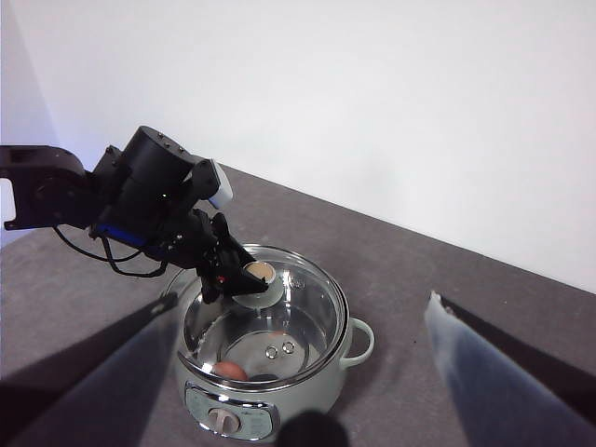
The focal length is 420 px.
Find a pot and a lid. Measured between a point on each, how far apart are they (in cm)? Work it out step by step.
Pot: pixel (262, 358), depth ≈ 63.6 cm
Lid: pixel (240, 344), depth ≈ 65.5 cm
Difference across the image ≈ 3.9 cm
Depth difference = 65.5 - 63.6 = 1.9 cm
Total distance = √(difference across the image² + depth difference²) = √(3.9² + 1.9²) = 4.3 cm
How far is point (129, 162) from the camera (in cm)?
39.6
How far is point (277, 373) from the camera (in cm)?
61.6
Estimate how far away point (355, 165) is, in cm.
92.9
